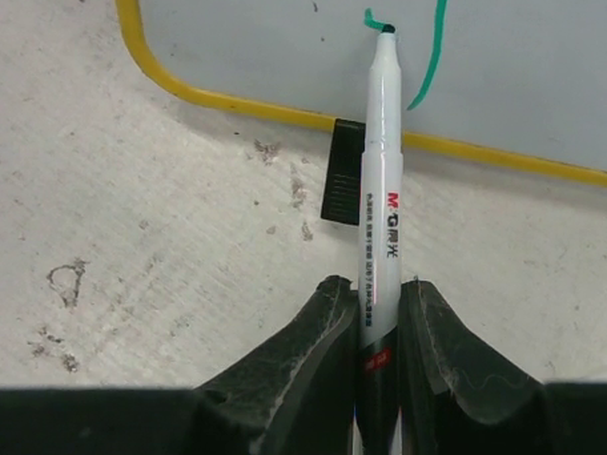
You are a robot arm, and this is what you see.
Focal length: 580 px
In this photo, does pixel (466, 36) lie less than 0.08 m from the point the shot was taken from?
no
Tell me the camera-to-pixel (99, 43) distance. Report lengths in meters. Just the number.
0.200
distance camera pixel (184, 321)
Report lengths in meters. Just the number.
0.189
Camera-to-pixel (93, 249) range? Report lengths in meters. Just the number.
0.192
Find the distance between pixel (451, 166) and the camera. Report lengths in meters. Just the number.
0.190
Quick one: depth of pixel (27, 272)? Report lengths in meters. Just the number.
0.192
